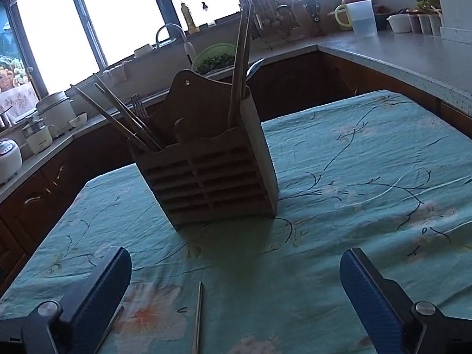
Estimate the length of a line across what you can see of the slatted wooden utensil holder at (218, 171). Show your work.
Actual size ≈ 17.7 cm
Edges: (177, 74), (220, 218)
Size in pixels = √((220 − 177)² + (218 − 74)²) = 150 px
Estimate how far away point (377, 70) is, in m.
0.59
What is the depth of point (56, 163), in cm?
124.0
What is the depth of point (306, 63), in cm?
117.5
